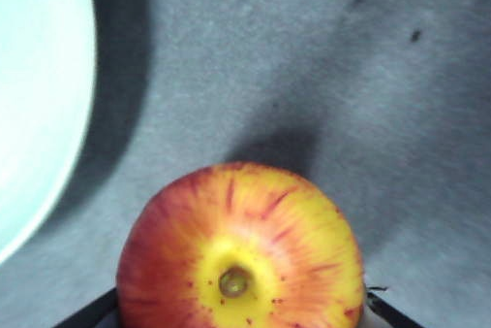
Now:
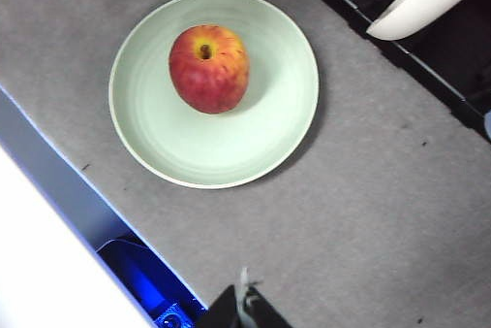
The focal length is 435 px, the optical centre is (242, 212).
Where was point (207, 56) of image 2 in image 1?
out of view
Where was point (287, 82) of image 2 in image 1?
out of view
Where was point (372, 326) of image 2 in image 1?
out of view
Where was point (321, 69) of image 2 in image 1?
out of view
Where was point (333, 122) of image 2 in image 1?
[181, 39]
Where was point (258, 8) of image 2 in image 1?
out of view
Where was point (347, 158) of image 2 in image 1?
[235, 127]
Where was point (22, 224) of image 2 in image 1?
out of view
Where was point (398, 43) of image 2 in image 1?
out of view
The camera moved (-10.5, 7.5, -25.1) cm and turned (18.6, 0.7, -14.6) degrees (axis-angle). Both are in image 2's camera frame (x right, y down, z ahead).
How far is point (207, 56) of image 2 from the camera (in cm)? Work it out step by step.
In image 1: out of view, so can't triangulate
Depth ≈ 37.8 cm
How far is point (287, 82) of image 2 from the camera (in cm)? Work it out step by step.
In image 1: out of view, so can't triangulate
Depth ≈ 43.3 cm
